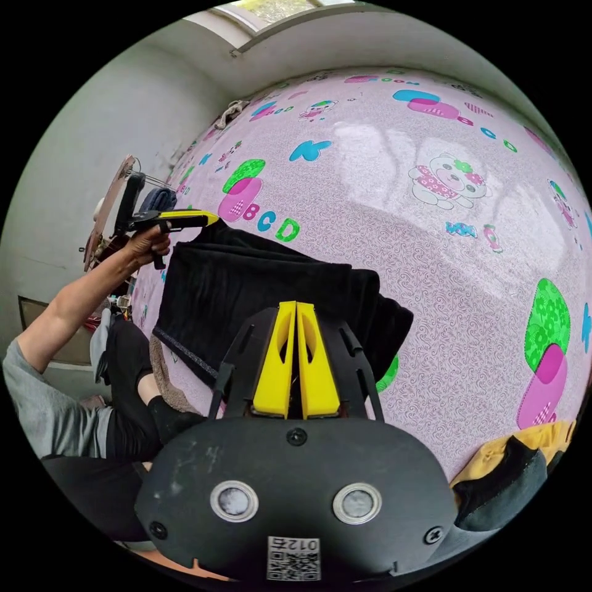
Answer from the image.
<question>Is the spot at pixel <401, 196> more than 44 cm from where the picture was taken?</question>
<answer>No</answer>
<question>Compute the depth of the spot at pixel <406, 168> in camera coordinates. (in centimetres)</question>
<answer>27.7 cm</answer>
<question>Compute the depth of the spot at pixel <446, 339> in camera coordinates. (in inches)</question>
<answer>8.5 in</answer>
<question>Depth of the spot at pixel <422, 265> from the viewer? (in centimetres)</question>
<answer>25.1 cm</answer>
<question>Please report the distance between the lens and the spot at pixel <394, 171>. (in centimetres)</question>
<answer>29.1 cm</answer>
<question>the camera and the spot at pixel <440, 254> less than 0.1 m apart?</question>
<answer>No</answer>
